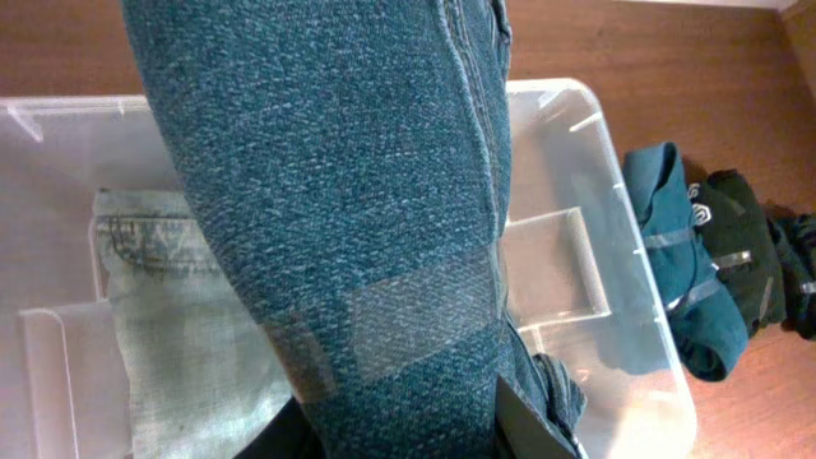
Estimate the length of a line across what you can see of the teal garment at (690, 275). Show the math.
Real size ≈ 22.3 cm
Opposite edges: (650, 148), (723, 377)
Size in pixels = √((723 - 650)² + (377 - 148)²) = 240 px
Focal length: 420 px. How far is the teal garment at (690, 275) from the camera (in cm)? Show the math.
Depth = focal length · real size / size in pixels = 420 · 22.3 / 240 = 39.0 cm
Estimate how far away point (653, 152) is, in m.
0.40
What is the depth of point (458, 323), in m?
0.07
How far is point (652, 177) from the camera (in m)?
0.41
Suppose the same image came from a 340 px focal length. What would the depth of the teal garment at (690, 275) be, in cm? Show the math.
Depth = focal length · real size / size in pixels = 340 · 22.3 / 240 = 31.6 cm
